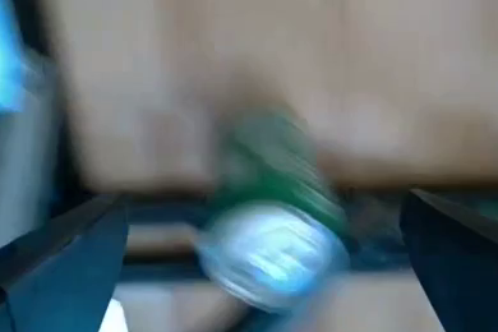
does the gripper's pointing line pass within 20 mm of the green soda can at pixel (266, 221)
Nope
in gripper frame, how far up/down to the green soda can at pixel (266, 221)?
The gripper should go 1.6 in down.
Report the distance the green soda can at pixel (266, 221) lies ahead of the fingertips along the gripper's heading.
I'd say 2.4 in.
